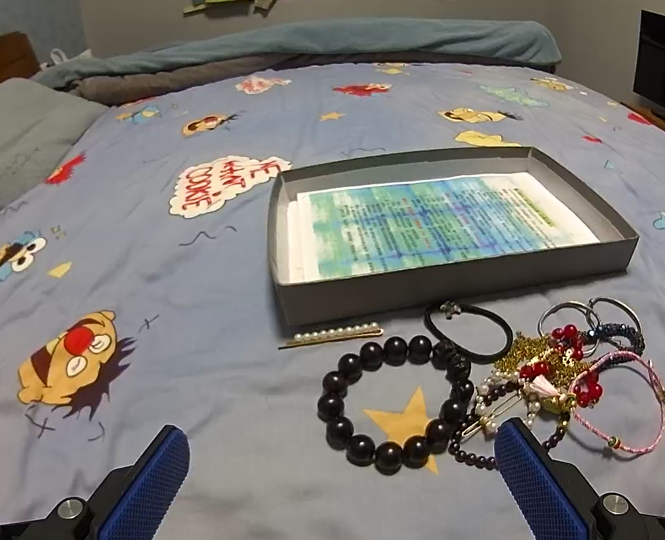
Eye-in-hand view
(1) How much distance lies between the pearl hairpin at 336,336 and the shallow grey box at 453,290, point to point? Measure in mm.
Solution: 84 mm.
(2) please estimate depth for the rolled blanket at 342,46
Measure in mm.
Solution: 1057 mm.
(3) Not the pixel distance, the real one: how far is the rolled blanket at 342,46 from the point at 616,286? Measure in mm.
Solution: 1107 mm.
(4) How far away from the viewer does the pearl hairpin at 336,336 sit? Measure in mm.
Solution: 243 mm.
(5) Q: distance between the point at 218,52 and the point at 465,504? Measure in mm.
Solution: 1252 mm.
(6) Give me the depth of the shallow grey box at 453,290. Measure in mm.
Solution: 245 mm.
